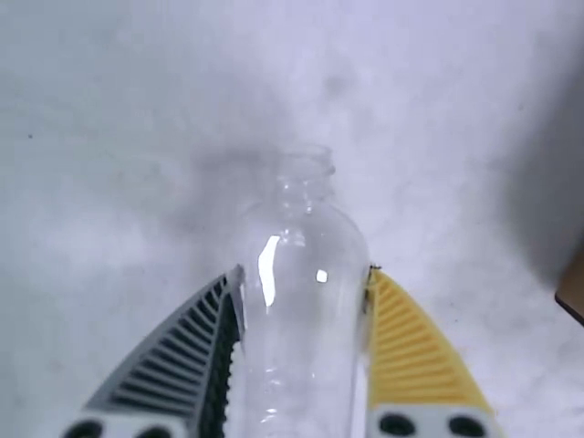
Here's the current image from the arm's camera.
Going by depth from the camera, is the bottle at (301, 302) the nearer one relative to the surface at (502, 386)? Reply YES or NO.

YES

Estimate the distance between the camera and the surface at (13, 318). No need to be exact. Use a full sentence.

The camera is separated from the surface at (13, 318) by 14 centimetres.

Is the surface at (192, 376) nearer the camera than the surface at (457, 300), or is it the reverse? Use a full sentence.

Between the surface at (192, 376) and the surface at (457, 300), the one that comes first in depth is the surface at (192, 376).

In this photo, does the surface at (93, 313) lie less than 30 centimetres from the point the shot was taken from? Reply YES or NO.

YES

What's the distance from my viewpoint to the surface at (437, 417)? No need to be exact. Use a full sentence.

The estimated depth of the surface at (437, 417) from the camera is 8 centimetres.

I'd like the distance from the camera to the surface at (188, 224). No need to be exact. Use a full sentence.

The surface at (188, 224) appears at a camera distance of 13 centimetres.

